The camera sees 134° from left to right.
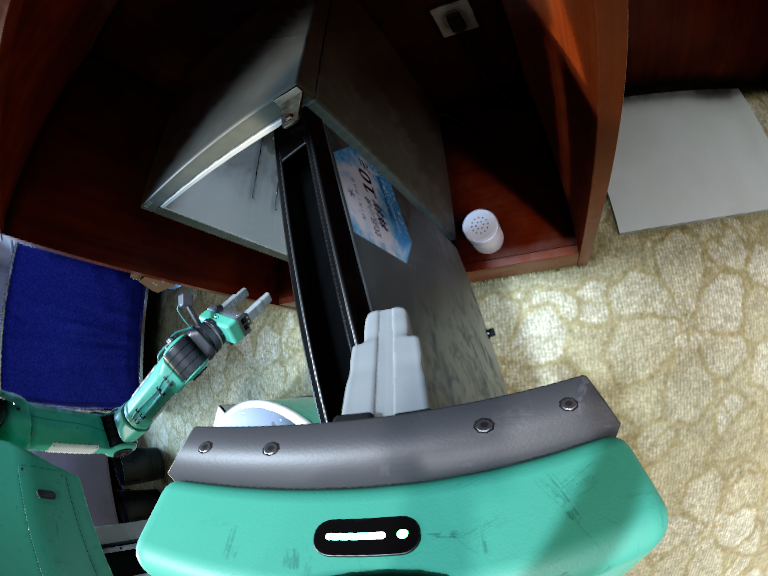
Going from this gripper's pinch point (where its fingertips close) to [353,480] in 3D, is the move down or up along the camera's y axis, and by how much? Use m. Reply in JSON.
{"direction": "down", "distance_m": 0.020}

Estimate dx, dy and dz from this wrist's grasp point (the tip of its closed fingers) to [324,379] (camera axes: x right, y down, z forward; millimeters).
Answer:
(-43, 42, 47)

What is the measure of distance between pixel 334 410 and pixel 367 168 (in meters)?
0.271

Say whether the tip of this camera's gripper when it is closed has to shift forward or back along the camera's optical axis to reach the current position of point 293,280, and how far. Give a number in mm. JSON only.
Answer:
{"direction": "forward", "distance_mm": 70}

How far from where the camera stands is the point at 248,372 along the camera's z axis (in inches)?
43.53

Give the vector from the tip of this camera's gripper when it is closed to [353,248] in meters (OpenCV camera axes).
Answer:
(-0.026, -0.049, 0.080)

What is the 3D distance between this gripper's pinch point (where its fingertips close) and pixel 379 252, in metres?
0.134

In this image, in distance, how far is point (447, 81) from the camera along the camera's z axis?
0.707m

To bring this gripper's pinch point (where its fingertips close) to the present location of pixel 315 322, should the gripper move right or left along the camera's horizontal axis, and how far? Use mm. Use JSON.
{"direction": "left", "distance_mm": 52}

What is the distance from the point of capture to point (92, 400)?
1.104 metres

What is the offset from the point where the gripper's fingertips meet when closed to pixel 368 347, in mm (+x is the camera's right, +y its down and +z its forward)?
(-9, 4, -35)

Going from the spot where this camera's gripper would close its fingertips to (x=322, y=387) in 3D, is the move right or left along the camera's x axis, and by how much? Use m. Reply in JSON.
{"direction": "left", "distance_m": 0.043}

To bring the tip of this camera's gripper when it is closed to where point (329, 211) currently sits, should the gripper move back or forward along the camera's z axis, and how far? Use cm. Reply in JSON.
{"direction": "forward", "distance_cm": 7.0}

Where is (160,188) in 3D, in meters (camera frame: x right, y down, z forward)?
(-0.350, -0.156, 0.415)

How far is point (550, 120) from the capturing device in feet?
1.646

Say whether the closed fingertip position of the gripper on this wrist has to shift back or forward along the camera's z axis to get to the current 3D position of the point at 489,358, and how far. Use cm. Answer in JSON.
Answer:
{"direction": "forward", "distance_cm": 36.3}

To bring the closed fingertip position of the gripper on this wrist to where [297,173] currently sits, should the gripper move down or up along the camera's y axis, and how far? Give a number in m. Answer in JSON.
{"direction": "up", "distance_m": 0.128}

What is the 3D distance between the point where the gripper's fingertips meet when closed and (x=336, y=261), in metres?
0.073

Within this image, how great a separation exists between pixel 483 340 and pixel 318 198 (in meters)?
0.404
